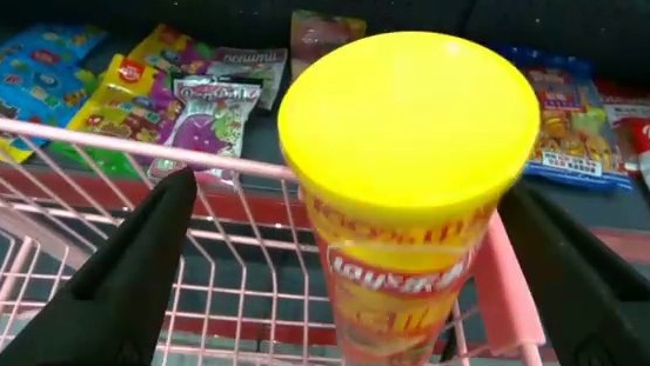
Which object has the greater depth, the surface at (x=551, y=158) or the surface at (x=493, y=264)?

For the surface at (x=551, y=158) versus the surface at (x=493, y=264), the deeper object is the surface at (x=551, y=158).

Estimate depth: the surface at (x=534, y=73).

The camera sees the surface at (x=534, y=73) at a depth of 55.9 centimeters.

Which is farther out, the surface at (x=153, y=108) or the surface at (x=642, y=120)?

Comparing the surface at (x=153, y=108) with the surface at (x=642, y=120), the object at greater depth is the surface at (x=642, y=120).

Q: distance between the surface at (x=154, y=92) and the surface at (x=493, y=264)?

Measured in 3D, the distance from the surface at (x=154, y=92) to the surface at (x=493, y=264) is 40.0 centimeters.

What's the camera's distance to the surface at (x=290, y=51)?

The z-distance from the camera to the surface at (x=290, y=51) is 57.2 centimeters.

I'd like to know the distance between the surface at (x=551, y=158) and the surface at (x=290, y=51).

The surface at (x=551, y=158) and the surface at (x=290, y=51) are 37.9 centimeters apart.

Report the depth value at the surface at (x=154, y=92).

The surface at (x=154, y=92) sits 43.8 centimeters from the camera.

What is the Euclidean distance between the surface at (x=534, y=73) and the surface at (x=642, y=120)?

In the real scene, the surface at (x=534, y=73) and the surface at (x=642, y=120) are separated by 14.7 centimeters, point to point.

